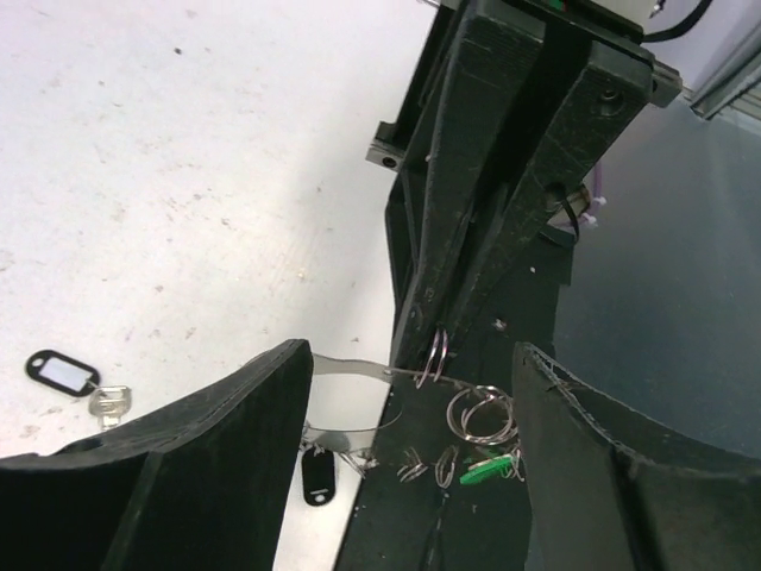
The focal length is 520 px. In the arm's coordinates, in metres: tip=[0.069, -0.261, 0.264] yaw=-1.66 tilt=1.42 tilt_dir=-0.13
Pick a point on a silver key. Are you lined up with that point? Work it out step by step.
Silver key: at (109, 403)
Going straight down, the gripper lands at: (320, 488)
Error right in the picture ≈ -0.148 m
Error up in the picture ≈ 0.044 m
Picture right, in the arm's axes = (cos(yaw), sin(yaw)) = (cos(-1.66), sin(-1.66)) = (-0.089, -0.996)
Picture up, in the arm's axes = (-sin(yaw), cos(yaw)) = (0.996, -0.089)
Move = error right × picture right + error up × picture up = -0.148 × (-0.089, -0.996) + 0.044 × (0.996, -0.089) = (0.057, 0.143) m
Goal = tip + move = (0.069, -0.261) + (0.057, 0.143) = (0.126, -0.118) m
Distance to move = √(0.057² + 0.143²) = 0.154 m
Lined up (within 0.02 m)? 0.154 ≥ 0.02, so no
